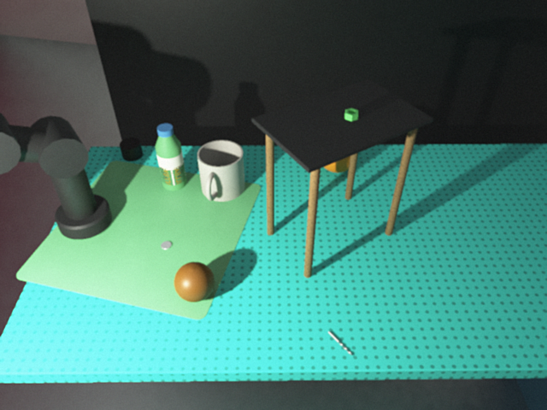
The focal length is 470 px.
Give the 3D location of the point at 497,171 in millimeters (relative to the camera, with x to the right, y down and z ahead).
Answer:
(499, -75, 1055)

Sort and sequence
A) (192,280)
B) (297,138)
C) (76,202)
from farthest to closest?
(76,202) → (192,280) → (297,138)

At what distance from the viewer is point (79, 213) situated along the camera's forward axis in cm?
87.9

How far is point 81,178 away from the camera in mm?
844

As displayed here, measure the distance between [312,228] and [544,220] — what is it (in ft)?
1.673

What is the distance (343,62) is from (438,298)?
0.693 meters

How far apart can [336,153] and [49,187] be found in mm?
1991

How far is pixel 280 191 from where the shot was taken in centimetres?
100.4

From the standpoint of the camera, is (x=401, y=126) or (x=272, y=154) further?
(x=272, y=154)

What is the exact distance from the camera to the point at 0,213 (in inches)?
84.71

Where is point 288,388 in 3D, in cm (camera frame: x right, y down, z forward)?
(4.9, 59.5, 154.0)

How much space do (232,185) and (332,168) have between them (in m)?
0.220

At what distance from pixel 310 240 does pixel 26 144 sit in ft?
1.566

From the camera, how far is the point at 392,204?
859mm

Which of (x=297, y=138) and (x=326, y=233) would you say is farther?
(x=326, y=233)

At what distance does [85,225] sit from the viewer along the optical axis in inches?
34.63

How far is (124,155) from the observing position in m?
1.074

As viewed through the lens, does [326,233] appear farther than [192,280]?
Yes

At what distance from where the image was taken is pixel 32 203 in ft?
7.211

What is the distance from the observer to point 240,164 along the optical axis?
37.28 inches

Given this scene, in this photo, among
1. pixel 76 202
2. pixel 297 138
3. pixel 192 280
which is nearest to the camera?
pixel 297 138

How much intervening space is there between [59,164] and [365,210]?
0.574 metres

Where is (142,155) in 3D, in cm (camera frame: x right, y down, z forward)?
(-30.3, -11.3, 109.5)
